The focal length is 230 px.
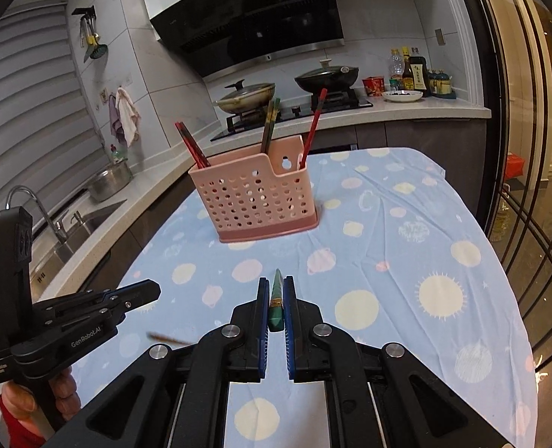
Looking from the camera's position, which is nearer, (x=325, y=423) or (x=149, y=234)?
(x=325, y=423)

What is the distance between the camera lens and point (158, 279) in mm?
385

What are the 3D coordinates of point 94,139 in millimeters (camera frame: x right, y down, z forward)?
(-1024, -485, 961)

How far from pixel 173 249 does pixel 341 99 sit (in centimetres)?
96.2

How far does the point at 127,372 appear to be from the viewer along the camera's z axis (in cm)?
5.1

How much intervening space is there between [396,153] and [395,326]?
0.477 metres

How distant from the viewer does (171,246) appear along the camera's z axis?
0.466 m

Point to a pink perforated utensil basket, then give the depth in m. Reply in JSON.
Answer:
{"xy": [257, 201], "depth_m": 0.364}

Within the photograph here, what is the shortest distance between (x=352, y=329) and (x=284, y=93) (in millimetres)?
1387

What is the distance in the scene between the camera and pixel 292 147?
36.8 centimetres

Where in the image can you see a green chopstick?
(276,306)

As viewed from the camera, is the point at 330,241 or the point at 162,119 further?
the point at 162,119

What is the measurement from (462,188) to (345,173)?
77.3cm

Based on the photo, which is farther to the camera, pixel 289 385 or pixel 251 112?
pixel 251 112

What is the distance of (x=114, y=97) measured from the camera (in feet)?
2.721

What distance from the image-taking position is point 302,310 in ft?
0.307

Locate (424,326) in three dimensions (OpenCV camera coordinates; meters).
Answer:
(0.159, 0.109, 0.196)

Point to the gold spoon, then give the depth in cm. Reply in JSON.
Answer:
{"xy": [168, 339], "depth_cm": 27.0}

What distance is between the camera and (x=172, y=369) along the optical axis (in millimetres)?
61

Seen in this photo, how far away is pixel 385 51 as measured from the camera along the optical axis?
971 mm
